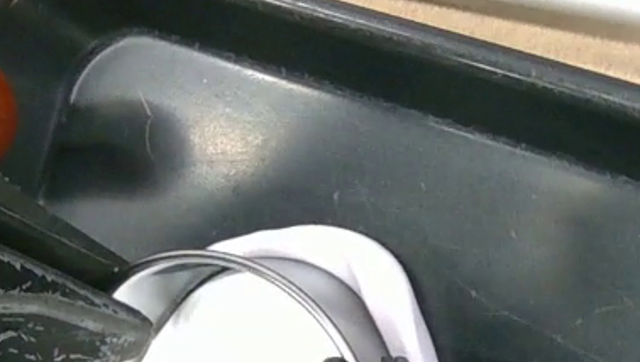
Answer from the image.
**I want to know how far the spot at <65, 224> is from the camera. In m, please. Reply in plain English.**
The spot at <65, 224> appears at a camera distance of 0.147 m.

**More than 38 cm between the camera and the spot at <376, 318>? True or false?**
False.

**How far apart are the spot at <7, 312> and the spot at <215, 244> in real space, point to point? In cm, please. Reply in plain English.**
A string stretched from the spot at <7, 312> to the spot at <215, 244> would measure 7.0 cm.

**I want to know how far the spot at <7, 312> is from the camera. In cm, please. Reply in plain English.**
From the viewpoint of this photo, the spot at <7, 312> is 12.1 cm away.

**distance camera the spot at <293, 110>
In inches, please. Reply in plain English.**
Seen from the camera, the spot at <293, 110> lies at a depth of 7.1 in.

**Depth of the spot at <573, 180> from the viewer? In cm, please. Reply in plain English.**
The spot at <573, 180> lies at roughly 15.2 cm from the camera.

